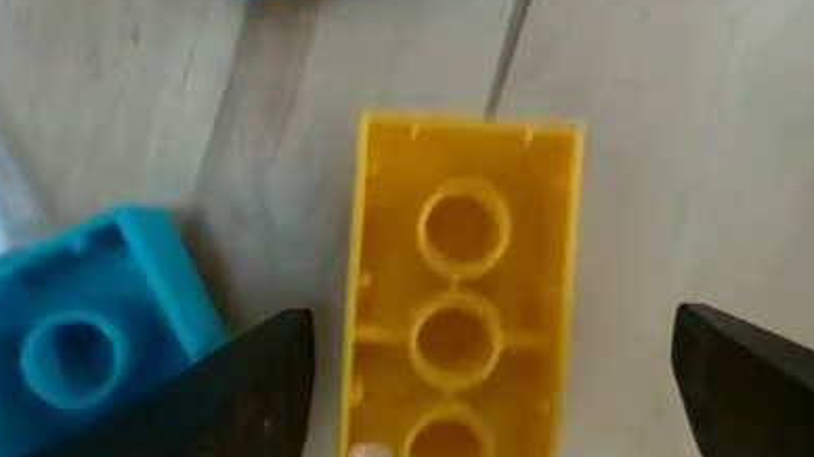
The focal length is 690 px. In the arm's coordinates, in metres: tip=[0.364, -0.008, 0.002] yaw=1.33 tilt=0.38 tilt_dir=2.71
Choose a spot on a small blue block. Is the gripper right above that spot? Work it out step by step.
Small blue block: at (59, 330)
Spot straight below the gripper: (513, 343)
Gap right in the picture ≈ -0.065 m
Gap up in the picture ≈ 0.005 m
Picture right, in the arm's axes = (cos(yaw), sin(yaw)) = (cos(1.33), sin(1.33)) = (0.238, 0.971)
Picture up, in the arm's axes = (-sin(yaw), cos(yaw)) = (-0.971, 0.238)
Move = gap right * picture right + gap up * picture up = -0.065 * (0.238, 0.971) + 0.005 * (-0.971, 0.238) = (-0.020, -0.062) m
Goal = tip + move = (0.364, -0.008) + (-0.020, -0.062) = (0.344, -0.070) m
Distance to move = sqrt((-0.020)^2 + (-0.062)^2) = 0.065 m
Lined up (within 0.02 m)? 0.065 >= 0.02, so no
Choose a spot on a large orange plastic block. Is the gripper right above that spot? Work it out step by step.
Large orange plastic block: at (464, 181)
Spot straight below the gripper: (513, 343)
Gap right in the picture ≈ -0.009 m
Gap up in the picture ≈ 0.026 m
Picture right, in the arm's axes = (cos(yaw), sin(yaw)) = (cos(1.33), sin(1.33)) = (0.238, 0.971)
Picture up, in the arm's axes = (-sin(yaw), cos(yaw)) = (-0.971, 0.238)
Move = gap right * picture right + gap up * picture up = -0.009 * (0.238, 0.971) + 0.026 * (-0.971, 0.238) = (-0.027, -0.003) m
Goal = tip + move = (0.364, -0.008) + (-0.027, -0.003) = (0.337, -0.011) m
Distance to move = sqrt((-0.027)^2 + (-0.003)^2) = 0.027 m
Lined up (within 0.02 m)? 0.027 >= 0.02, so no
